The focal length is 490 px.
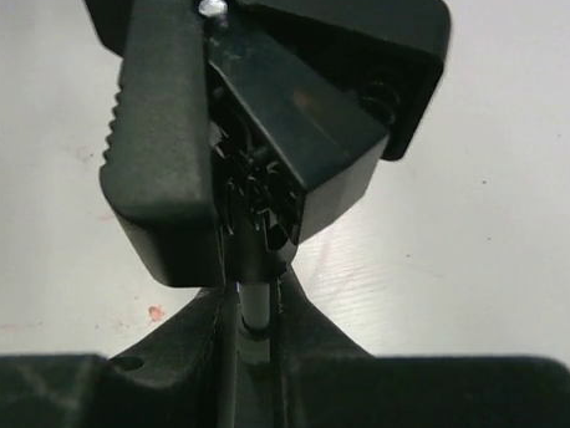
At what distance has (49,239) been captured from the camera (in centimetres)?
40.7

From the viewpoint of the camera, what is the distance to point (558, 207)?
0.367 meters

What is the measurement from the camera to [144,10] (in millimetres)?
93

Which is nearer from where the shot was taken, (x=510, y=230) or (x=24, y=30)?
(x=510, y=230)

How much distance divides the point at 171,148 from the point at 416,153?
34.9 centimetres

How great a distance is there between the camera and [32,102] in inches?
18.63

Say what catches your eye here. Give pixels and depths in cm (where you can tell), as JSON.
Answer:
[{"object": "clip", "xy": [250, 93], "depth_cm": 8.4}, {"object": "pole", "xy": [256, 301]}]

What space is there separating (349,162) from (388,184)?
32.1cm

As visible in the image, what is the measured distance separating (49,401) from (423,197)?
371 millimetres

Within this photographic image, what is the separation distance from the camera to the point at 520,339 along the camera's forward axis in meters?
0.332

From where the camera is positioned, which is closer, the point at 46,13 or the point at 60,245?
the point at 60,245

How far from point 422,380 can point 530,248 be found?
36.5 centimetres

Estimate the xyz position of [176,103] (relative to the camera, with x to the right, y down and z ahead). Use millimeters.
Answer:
(-18, -18, 81)

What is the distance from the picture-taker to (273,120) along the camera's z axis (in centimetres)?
8.2

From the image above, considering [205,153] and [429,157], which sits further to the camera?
[429,157]

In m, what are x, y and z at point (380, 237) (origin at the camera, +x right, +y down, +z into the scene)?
(0.072, 0.017, 0.374)

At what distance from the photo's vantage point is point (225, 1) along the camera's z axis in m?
0.095

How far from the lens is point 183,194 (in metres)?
0.072
